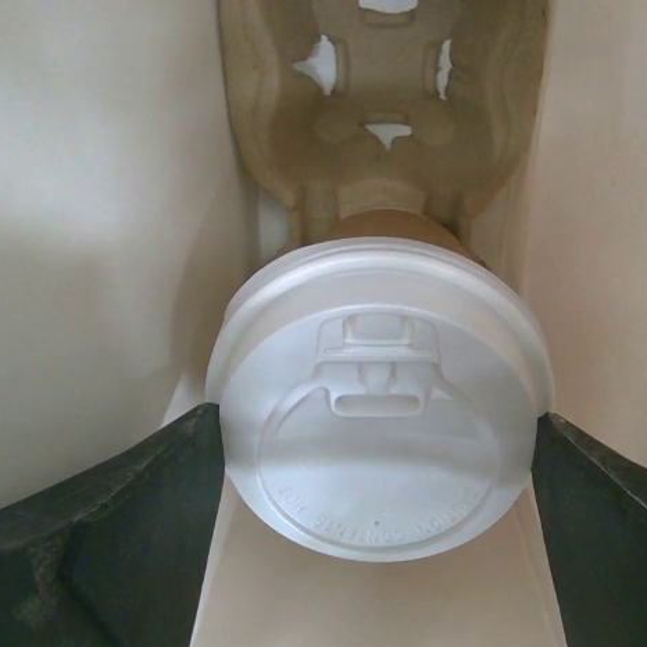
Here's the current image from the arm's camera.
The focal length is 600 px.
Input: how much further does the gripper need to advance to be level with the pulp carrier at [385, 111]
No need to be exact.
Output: 11 cm
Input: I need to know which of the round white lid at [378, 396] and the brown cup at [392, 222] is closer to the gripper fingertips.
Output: the round white lid
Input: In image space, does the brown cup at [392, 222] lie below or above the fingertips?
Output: above
